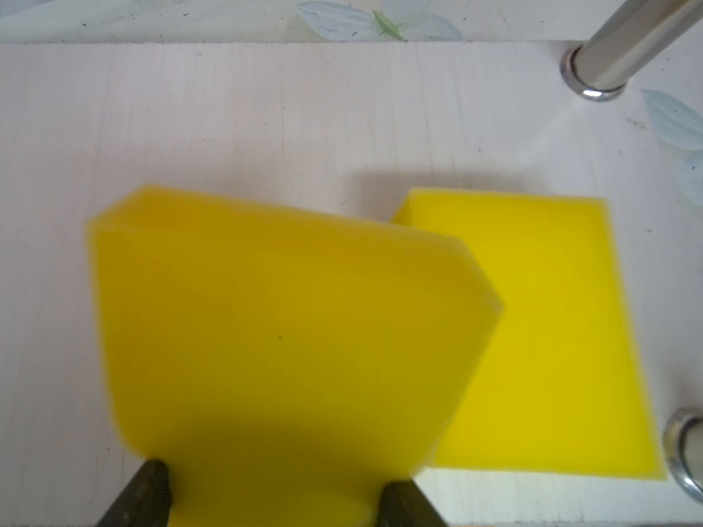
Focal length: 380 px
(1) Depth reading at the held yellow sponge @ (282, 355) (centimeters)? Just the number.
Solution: 6.9
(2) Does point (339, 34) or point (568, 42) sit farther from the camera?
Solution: point (339, 34)
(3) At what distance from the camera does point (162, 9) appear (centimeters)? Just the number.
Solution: 25.6
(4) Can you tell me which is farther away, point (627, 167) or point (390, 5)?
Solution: point (390, 5)
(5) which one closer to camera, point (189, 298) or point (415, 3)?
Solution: point (189, 298)
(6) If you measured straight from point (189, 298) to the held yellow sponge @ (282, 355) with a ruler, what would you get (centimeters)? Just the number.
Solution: 2.0
